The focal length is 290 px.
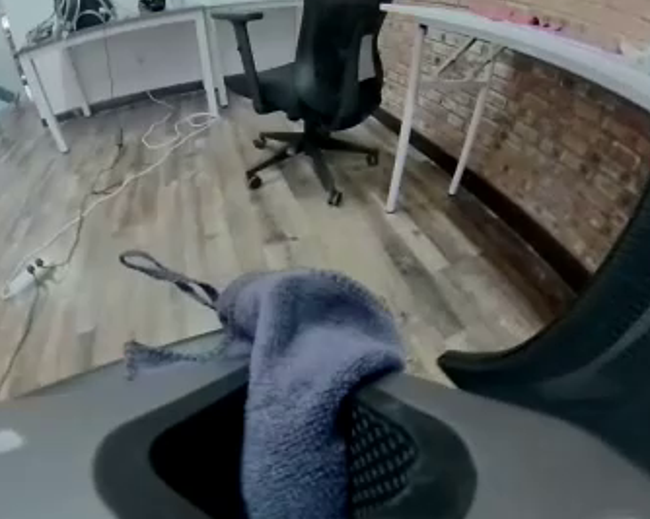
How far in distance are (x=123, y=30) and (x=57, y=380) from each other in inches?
69.63

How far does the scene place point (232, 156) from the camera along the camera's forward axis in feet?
4.707

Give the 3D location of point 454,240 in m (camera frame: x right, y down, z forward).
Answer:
(0.490, -0.066, 1.082)

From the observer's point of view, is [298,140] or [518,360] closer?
[518,360]

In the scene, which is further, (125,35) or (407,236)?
(125,35)

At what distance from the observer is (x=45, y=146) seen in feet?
5.030

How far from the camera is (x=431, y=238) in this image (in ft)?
3.564

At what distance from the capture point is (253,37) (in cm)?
200.6

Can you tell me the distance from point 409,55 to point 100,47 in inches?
90.62

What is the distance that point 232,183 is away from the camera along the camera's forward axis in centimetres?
127.0

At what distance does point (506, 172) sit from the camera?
107.3 centimetres

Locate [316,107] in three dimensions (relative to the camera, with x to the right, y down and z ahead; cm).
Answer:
(-2.3, -50.1, 89.5)

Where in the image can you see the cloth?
(296,374)

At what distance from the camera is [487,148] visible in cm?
111.7

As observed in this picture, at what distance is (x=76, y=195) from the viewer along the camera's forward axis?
3.854 feet

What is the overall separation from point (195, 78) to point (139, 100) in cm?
53.9

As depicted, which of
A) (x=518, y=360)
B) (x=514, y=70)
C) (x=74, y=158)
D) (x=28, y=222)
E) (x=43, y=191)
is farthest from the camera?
(x=74, y=158)

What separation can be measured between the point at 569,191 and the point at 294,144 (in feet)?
3.538
